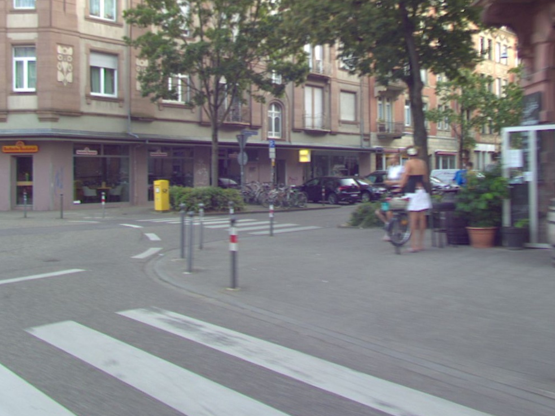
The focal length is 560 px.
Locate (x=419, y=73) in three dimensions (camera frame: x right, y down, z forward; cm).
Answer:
(416, -386, 1644)

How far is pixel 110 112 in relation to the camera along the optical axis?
25992 mm

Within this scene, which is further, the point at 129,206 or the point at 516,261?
the point at 129,206

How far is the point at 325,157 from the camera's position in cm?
4310

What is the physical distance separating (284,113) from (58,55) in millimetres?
14434

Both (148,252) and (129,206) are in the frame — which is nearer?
(148,252)

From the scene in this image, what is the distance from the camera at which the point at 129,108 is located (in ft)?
87.1

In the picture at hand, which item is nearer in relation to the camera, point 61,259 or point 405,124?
point 61,259

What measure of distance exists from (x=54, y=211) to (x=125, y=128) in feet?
16.6

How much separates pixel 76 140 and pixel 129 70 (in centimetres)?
489

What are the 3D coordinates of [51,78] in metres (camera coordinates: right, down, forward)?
(-9.81, -5.45, 23.77)

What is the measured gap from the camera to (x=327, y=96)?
3720 cm

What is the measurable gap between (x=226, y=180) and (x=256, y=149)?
2.62m

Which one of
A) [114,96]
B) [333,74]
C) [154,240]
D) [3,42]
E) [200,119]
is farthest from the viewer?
[333,74]

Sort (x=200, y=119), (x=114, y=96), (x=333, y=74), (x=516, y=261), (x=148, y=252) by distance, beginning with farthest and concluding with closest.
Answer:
(x=333, y=74)
(x=200, y=119)
(x=114, y=96)
(x=148, y=252)
(x=516, y=261)

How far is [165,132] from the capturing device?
28111 mm

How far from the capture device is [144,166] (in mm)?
27223

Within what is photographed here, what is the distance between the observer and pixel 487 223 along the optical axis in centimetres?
1034

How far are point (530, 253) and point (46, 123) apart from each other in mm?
20819

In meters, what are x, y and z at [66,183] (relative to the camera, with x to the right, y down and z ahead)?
(-9.28, -1.04, 24.45)

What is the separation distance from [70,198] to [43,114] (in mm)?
3708

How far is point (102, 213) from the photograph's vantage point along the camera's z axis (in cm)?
2340

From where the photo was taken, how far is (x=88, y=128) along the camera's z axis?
25.2 metres
